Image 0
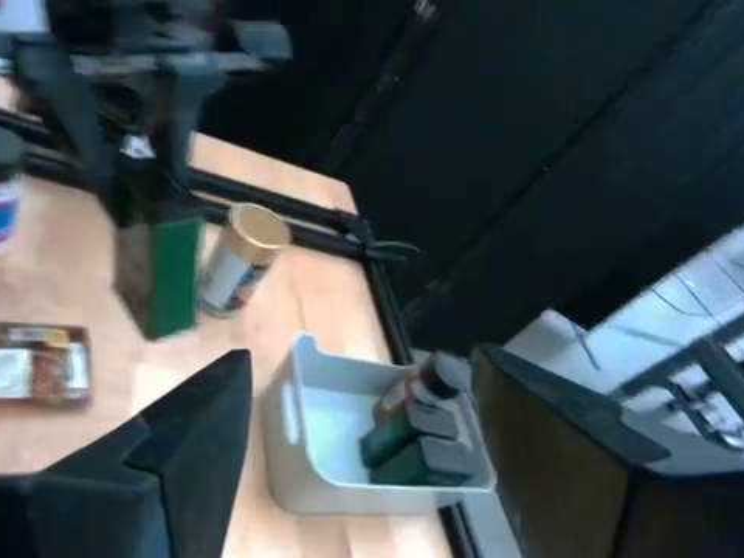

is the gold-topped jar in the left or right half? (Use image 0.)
left
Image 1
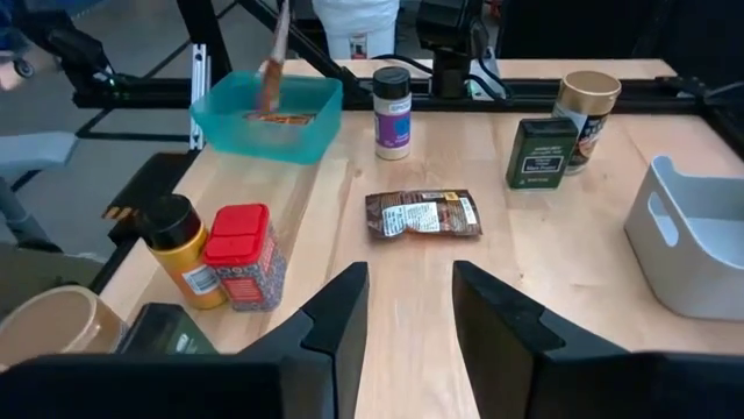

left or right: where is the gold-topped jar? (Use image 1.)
right
